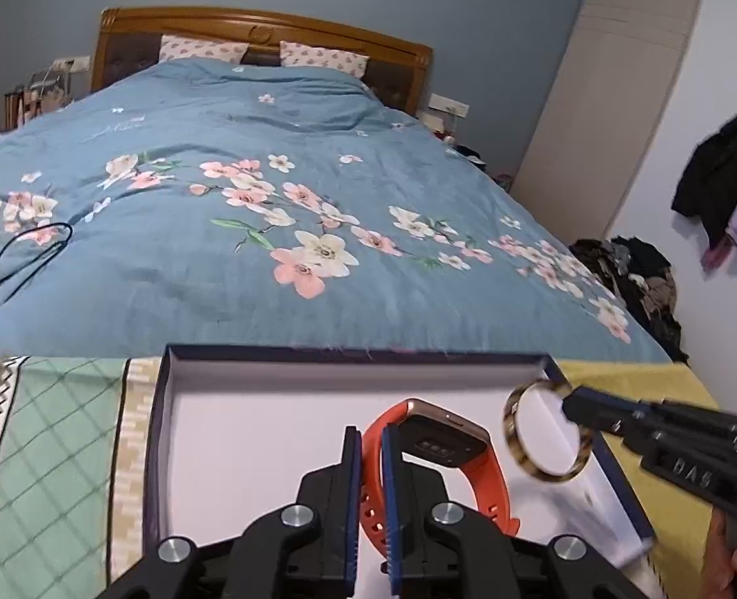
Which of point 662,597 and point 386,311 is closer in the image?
point 662,597

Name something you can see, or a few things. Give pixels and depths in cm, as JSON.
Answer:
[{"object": "orange smartwatch", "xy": [448, 454], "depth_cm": 14.6}, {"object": "shallow dark-blue box", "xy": [158, 435], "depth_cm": 19.3}, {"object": "wide bed", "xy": [210, 228], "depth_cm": 48.4}]

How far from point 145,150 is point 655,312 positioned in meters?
1.80

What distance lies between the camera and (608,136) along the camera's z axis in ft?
5.75

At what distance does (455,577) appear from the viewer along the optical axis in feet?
0.20

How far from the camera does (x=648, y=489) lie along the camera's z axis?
0.877 ft

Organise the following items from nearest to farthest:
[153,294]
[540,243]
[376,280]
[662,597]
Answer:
[662,597] < [153,294] < [376,280] < [540,243]

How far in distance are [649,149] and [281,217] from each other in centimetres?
188.3

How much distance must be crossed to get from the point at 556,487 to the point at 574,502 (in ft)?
0.07

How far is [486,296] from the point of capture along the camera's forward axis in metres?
0.62

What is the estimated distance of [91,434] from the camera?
0.19 metres

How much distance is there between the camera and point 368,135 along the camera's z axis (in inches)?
54.39

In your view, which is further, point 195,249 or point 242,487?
point 195,249

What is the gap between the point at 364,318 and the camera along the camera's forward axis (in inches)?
18.62

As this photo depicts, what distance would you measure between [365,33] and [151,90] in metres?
1.14

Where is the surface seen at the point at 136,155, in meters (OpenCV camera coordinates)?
(-0.455, -0.296, 0.657)

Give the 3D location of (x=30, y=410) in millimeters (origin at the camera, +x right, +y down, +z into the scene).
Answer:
(-220, 66, 181)

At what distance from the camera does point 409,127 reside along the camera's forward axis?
5.485ft
